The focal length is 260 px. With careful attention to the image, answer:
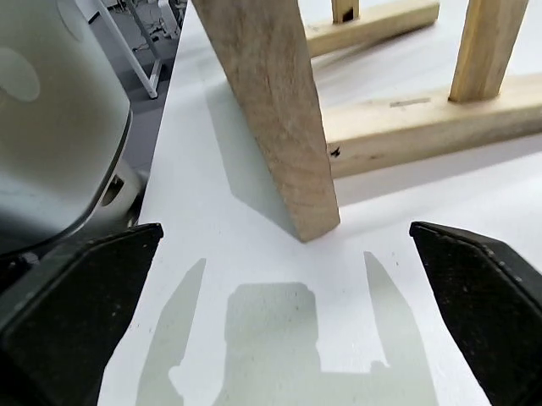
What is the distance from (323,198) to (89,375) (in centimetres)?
10.7

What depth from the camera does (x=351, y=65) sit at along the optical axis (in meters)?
0.26

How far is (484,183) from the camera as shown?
0.15m

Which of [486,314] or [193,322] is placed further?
[193,322]

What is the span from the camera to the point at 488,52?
0.13 meters

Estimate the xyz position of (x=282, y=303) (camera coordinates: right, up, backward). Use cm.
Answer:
(0.1, -4.6, -13.3)

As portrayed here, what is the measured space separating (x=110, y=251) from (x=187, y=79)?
326 mm

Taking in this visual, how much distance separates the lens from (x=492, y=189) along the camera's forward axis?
147 millimetres

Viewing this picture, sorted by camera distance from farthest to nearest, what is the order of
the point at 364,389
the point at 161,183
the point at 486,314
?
1. the point at 161,183
2. the point at 364,389
3. the point at 486,314

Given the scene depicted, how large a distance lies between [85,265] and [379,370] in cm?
11.4

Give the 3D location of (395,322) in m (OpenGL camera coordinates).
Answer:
(0.053, -0.049, -0.118)

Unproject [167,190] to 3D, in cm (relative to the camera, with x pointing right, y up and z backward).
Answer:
(-9.1, 2.0, -20.8)

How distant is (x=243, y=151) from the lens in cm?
21.7

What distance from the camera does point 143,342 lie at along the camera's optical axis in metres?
0.14

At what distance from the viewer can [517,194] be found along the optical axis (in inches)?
5.58

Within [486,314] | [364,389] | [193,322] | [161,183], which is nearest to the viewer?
[486,314]

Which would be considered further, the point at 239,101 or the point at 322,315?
the point at 322,315

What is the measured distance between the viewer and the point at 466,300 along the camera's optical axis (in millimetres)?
69

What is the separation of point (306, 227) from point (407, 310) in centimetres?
6.2

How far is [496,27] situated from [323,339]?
172mm

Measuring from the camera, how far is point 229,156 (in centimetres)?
21.8

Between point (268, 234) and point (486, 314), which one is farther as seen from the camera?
point (268, 234)

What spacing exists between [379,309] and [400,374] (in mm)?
26
